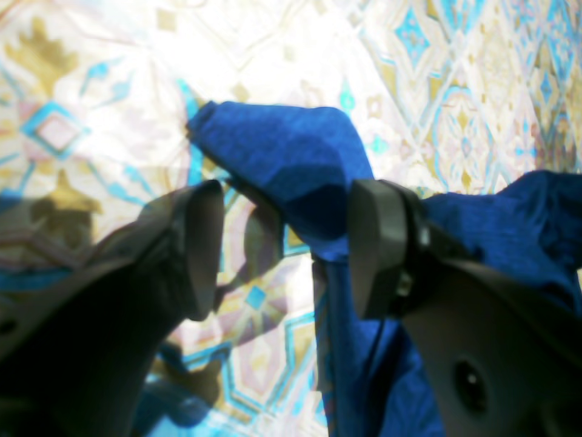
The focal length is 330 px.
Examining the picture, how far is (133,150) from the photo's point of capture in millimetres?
110

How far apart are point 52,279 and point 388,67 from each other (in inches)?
7.75

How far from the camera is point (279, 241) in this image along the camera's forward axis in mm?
143

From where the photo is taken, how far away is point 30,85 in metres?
0.09

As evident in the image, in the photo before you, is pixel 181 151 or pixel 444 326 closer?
pixel 444 326

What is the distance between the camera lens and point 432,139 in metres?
0.23

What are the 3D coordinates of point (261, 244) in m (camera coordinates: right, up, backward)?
(-0.012, -0.011, -0.139)

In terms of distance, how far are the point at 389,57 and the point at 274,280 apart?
0.498ft

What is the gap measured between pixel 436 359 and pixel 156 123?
11.1cm

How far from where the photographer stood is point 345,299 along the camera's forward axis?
0.480ft

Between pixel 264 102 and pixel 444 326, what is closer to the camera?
pixel 444 326

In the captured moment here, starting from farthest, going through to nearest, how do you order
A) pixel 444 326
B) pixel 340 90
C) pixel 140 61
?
pixel 340 90 → pixel 140 61 → pixel 444 326

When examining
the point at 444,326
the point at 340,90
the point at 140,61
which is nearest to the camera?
the point at 444,326

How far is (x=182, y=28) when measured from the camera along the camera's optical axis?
120mm

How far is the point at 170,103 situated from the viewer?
0.386 feet

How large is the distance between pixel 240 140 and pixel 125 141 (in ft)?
0.12

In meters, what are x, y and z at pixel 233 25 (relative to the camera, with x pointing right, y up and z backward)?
(-0.023, 0.078, -0.133)

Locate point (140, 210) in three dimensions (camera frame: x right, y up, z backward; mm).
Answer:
(-50, 3, -111)

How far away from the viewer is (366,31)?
0.18 meters

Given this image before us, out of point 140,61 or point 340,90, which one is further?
point 340,90

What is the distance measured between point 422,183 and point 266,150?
5.40 inches

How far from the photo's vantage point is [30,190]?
94 mm

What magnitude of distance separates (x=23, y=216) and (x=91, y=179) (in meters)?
0.02
